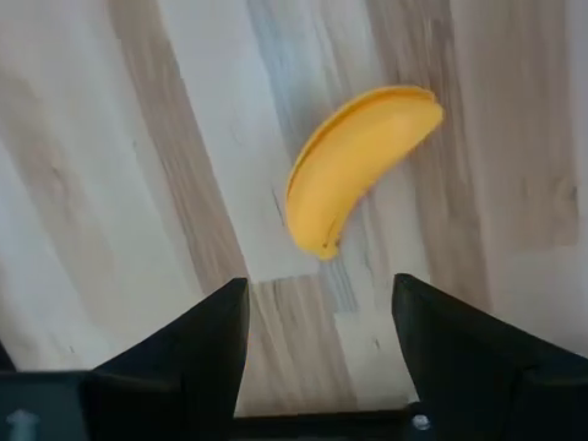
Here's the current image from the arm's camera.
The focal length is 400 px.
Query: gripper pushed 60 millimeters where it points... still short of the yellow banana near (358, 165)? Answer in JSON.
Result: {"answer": true}
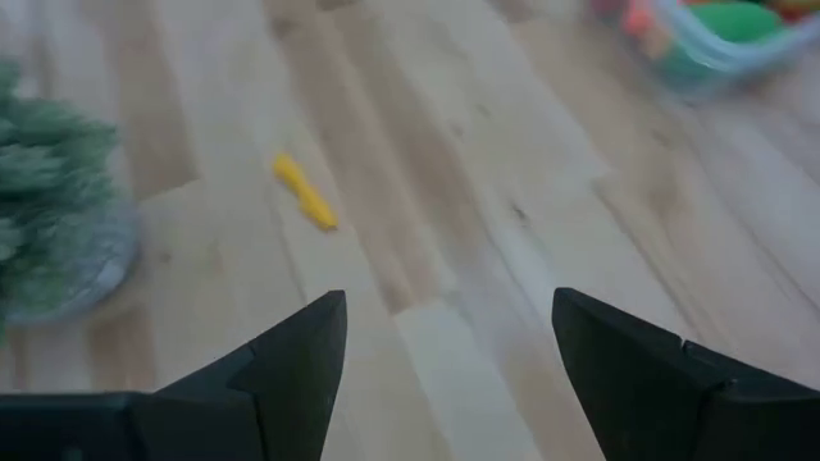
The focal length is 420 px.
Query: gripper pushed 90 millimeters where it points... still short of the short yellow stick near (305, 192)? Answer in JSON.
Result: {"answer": true}
